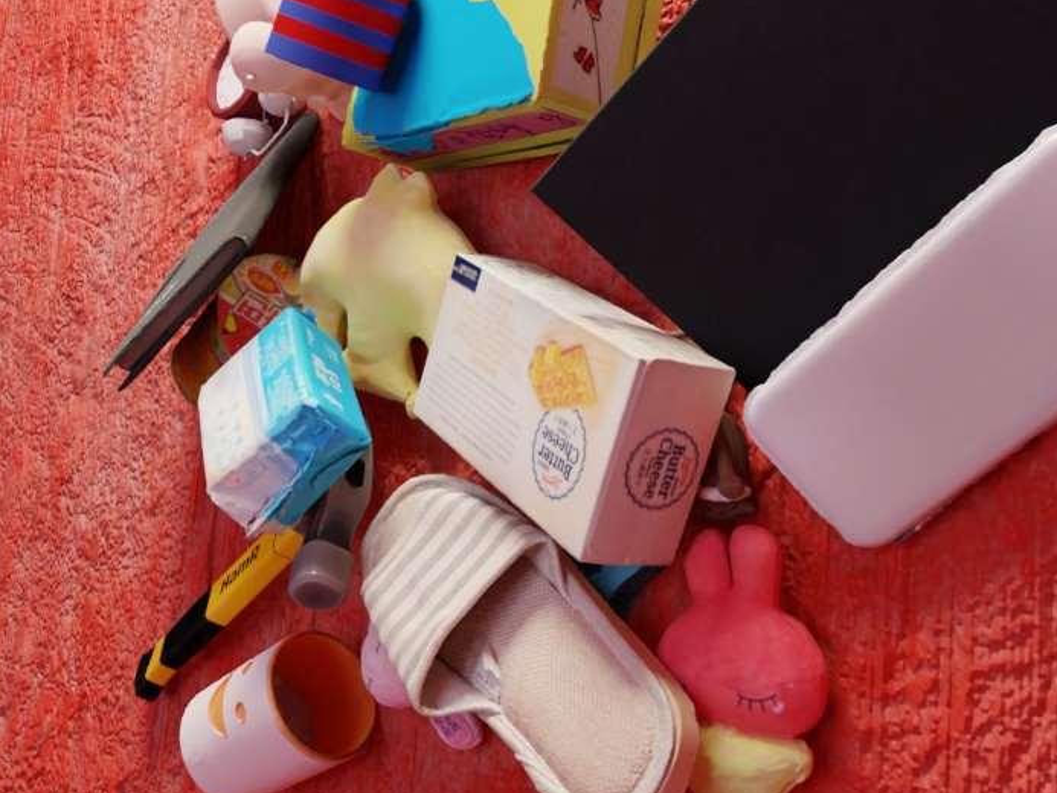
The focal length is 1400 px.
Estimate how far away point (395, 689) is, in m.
0.802
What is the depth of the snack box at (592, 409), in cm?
74.3
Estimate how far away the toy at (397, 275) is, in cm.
90.0
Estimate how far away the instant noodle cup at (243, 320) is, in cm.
99.5
